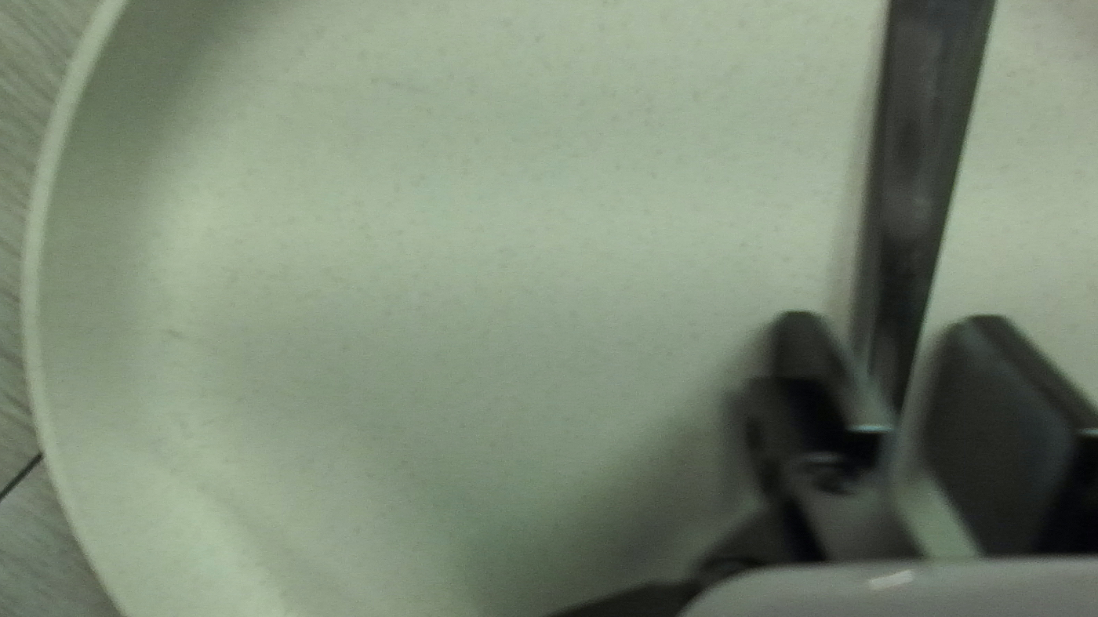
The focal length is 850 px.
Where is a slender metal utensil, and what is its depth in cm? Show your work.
Pixel: (922, 96)
Edges: (870, 167), (954, 185)
Apparent size = sqrt((954 - 870)^2 + (185 - 167)^2) = 86 px
Physical size ≈ 1.4 cm
Distance = focal length * physical size / apparent size = 850 * 1.4 / 86 = 13.8 cm
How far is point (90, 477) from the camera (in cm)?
16.0
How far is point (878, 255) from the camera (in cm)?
14.4
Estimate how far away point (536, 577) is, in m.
0.188
